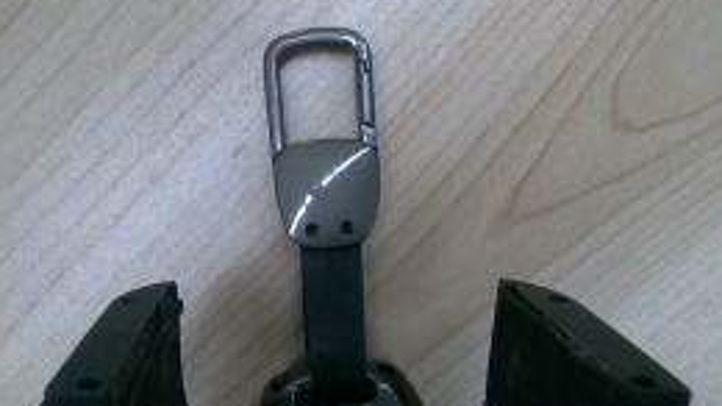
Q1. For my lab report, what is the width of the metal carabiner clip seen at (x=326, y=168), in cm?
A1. I'd put it at 2.1 cm.

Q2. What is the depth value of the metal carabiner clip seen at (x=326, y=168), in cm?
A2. 11.7 cm or so.

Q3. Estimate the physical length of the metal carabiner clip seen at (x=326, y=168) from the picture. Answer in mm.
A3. I'd say 44 mm.

